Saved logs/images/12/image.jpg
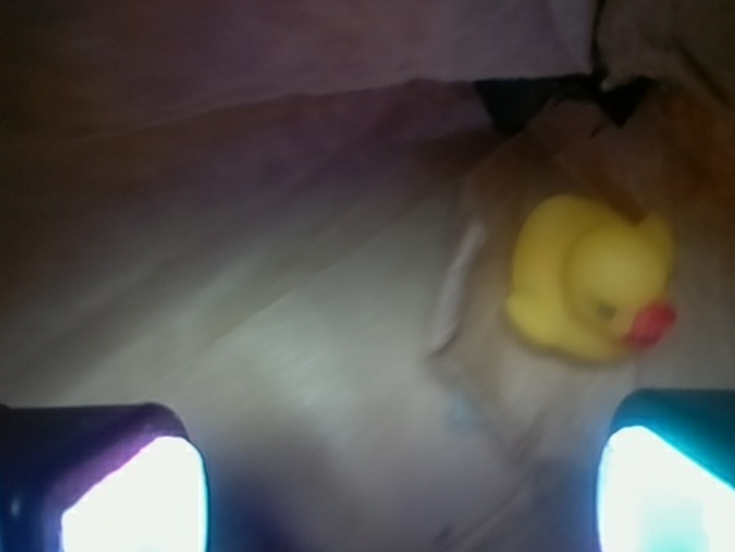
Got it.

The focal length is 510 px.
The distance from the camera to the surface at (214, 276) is 4.9 in.
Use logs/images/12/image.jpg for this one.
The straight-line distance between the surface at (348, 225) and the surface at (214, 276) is 1.4 in.
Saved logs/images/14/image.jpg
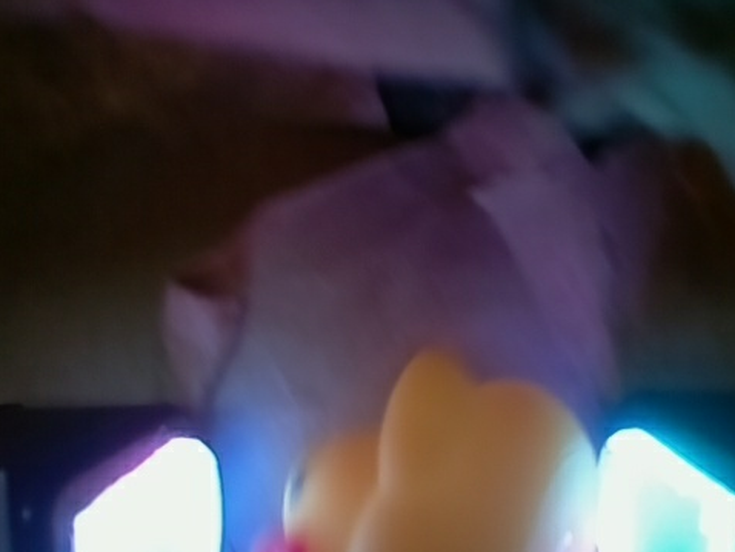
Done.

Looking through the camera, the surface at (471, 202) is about 3.2 in away.
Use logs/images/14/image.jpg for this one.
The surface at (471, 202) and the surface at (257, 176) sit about 1.4 in from each other.
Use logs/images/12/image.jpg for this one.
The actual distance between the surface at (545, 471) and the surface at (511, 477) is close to 0.3 in.
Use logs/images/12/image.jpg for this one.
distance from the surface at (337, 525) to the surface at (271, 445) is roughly 0.9 in
